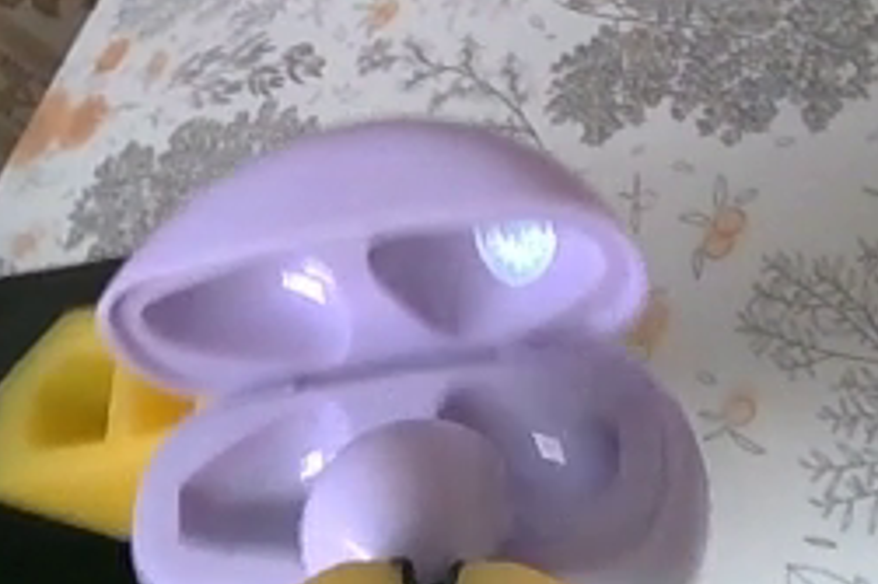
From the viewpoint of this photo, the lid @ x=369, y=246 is 4.4 inches away.
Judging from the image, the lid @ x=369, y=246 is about 1.7 inches long.
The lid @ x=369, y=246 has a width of 0.9 inches.
